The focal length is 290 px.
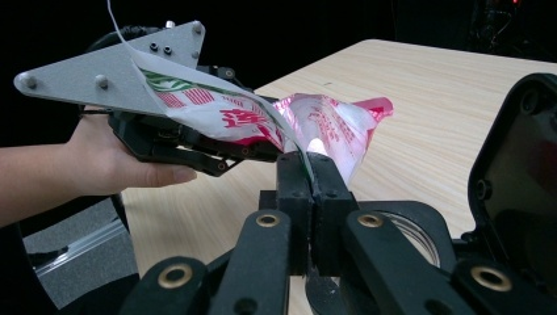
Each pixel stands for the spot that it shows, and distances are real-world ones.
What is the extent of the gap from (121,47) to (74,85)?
0.095 ft

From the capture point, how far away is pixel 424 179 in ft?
0.95

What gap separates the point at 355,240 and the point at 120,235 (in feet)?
4.68

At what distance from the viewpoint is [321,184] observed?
85mm

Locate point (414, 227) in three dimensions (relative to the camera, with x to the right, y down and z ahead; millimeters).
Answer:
(75, 39, 157)

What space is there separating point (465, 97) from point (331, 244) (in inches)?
16.03

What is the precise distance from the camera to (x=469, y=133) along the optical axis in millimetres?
331

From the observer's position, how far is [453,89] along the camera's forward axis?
1.349ft

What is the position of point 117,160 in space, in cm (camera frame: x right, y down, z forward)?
(-11.7, 0.3, 20.7)

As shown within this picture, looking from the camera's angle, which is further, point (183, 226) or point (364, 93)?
point (364, 93)

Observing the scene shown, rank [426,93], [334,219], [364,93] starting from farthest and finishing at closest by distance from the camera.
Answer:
1. [364,93]
2. [426,93]
3. [334,219]

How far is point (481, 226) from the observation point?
0.13m

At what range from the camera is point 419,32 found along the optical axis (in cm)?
138.0

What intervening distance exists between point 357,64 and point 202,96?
499mm

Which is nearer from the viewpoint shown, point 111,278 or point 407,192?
point 407,192

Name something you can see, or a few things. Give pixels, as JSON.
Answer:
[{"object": "round clear container", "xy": [410, 232]}]

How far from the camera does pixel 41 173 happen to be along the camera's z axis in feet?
0.76

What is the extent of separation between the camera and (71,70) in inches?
5.09
